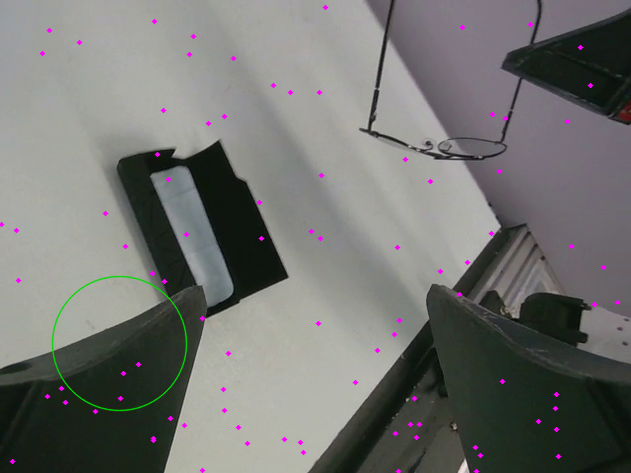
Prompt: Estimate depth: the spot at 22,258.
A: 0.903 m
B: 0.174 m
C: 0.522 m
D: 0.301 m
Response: D

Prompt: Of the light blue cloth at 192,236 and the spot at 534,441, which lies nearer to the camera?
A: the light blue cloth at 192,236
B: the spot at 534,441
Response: B

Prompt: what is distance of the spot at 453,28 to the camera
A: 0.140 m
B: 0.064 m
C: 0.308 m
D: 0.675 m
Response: D

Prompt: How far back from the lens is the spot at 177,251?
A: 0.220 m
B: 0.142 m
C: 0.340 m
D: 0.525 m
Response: C

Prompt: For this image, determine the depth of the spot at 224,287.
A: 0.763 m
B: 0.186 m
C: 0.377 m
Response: C

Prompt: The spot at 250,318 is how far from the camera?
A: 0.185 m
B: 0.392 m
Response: B

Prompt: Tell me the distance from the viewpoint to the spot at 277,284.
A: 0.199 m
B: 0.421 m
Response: B

